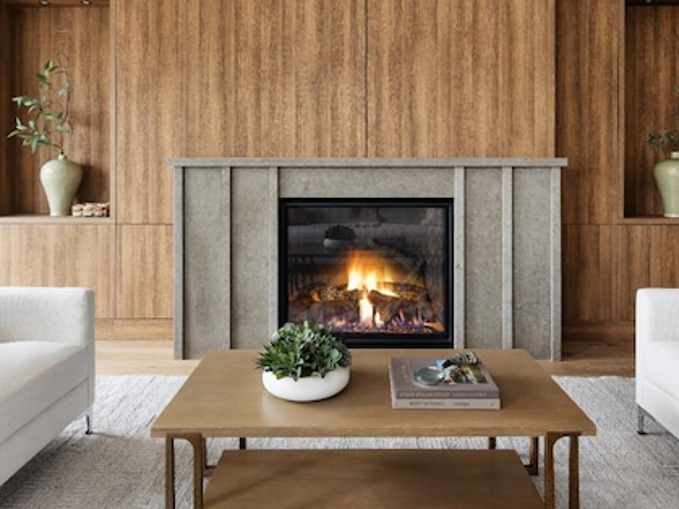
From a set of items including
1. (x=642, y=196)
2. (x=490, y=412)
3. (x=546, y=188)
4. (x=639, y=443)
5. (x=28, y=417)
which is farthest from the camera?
(x=642, y=196)

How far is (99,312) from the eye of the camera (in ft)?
14.2

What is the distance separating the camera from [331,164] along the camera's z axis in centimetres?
383

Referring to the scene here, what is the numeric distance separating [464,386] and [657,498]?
828mm

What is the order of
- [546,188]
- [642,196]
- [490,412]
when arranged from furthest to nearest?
1. [642,196]
2. [546,188]
3. [490,412]

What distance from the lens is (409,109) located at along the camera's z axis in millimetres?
3892

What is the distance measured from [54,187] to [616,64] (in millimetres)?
3605

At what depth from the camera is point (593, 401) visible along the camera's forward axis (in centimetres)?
315

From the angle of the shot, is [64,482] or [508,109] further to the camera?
[508,109]

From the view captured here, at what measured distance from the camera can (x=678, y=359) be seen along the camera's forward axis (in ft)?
7.85

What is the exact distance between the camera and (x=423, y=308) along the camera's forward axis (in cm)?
400

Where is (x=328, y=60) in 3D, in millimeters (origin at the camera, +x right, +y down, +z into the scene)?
(-64, -1108, 3890)

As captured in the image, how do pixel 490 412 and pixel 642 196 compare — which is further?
pixel 642 196

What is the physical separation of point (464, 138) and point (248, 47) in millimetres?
1338

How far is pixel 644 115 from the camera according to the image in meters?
4.46

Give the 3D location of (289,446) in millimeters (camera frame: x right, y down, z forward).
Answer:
(-183, 700, 2561)

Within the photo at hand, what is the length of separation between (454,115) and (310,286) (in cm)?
128

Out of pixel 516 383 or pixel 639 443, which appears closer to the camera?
pixel 516 383

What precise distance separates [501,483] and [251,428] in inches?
32.2

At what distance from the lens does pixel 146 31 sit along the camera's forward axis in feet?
13.8

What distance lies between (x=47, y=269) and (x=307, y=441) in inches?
98.5

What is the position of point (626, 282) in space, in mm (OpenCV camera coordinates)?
(1780, 174, 4251)

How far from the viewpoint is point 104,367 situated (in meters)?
3.76
